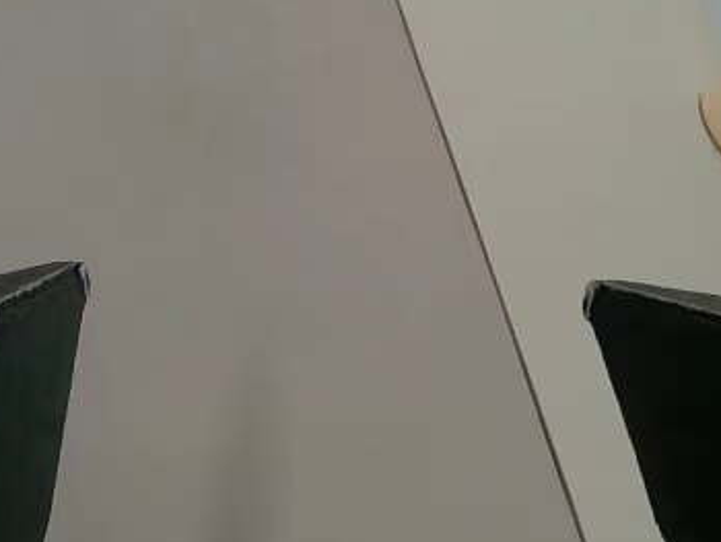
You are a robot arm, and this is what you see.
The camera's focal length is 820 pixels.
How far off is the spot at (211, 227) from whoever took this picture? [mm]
Around 191 mm.
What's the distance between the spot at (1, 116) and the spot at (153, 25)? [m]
Around 0.054 m.
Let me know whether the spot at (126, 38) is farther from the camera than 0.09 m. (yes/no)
Yes.
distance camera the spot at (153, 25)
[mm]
Around 203 mm.
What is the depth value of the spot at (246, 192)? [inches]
Around 8.0 in.
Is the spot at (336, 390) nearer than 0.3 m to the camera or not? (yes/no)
Yes.
